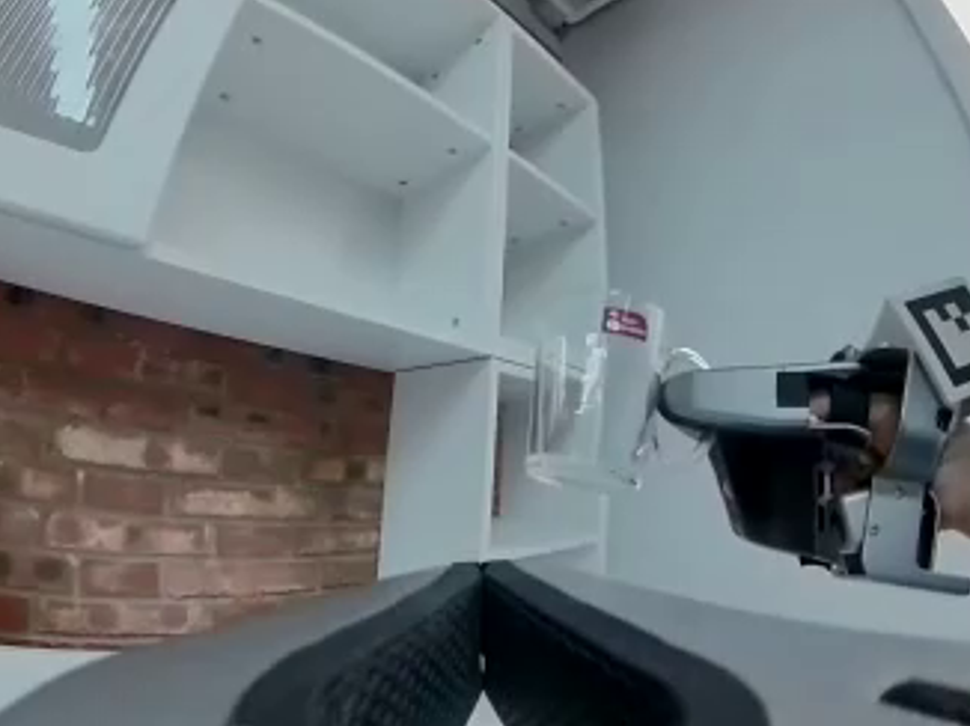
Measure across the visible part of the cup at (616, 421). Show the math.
Actual size ≈ 10.9 cm
Opposite edges: (610, 493), (628, 294)
Size in pixels = √((628 − 610)² + (493 − 294)²) = 200 px
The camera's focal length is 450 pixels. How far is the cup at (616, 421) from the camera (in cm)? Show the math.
Depth = focal length × actual size ÷ size in pixels = 450 × 10.9 ÷ 200 = 24.5 cm
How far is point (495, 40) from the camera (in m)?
0.732
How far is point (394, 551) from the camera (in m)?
0.651
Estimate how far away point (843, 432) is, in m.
0.184
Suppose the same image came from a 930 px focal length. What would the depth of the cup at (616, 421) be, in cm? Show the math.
Depth = focal length × actual size ÷ size in pixels = 930 × 10.9 ÷ 200 = 50.7 cm
